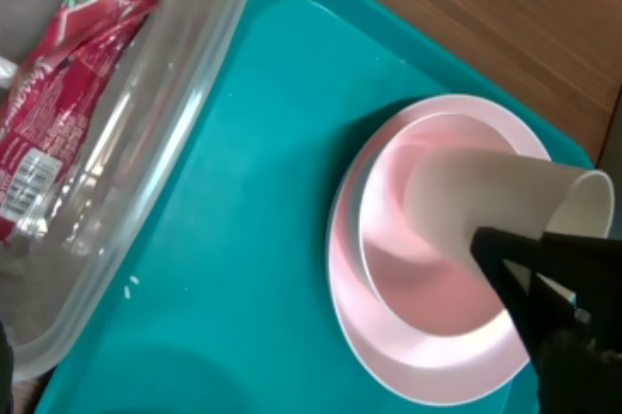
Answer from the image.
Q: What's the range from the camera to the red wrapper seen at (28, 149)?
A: 24.2 centimetres
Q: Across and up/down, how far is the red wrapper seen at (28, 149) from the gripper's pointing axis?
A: Left: 10.9 centimetres, down: 3.2 centimetres
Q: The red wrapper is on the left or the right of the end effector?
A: Left
